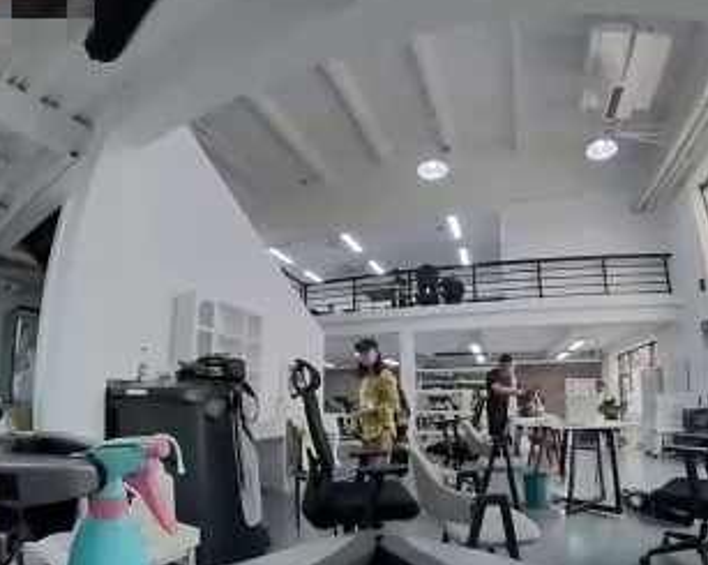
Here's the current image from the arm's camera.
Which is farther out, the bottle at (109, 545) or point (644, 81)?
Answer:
point (644, 81)
